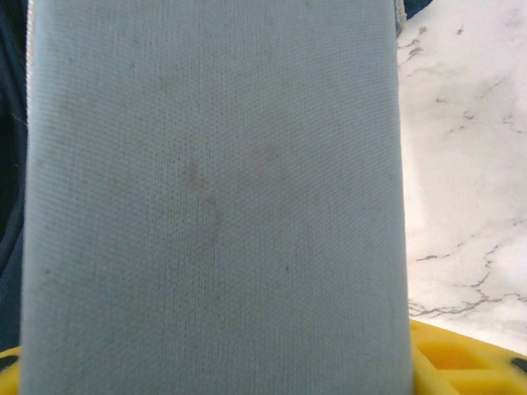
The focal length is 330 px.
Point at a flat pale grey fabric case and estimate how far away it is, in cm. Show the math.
Position in the image: (214, 197)
Opposite edges: (26, 197), (403, 197)
Apparent span = 403 - 26 = 377 px
True span: about 6.8 cm
Distance from the camera = focal length * true span / apparent span = 330 * 6.8 / 377 = 6.0 cm
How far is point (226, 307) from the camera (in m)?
0.055
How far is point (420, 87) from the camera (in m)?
0.155
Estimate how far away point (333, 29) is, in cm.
6.3
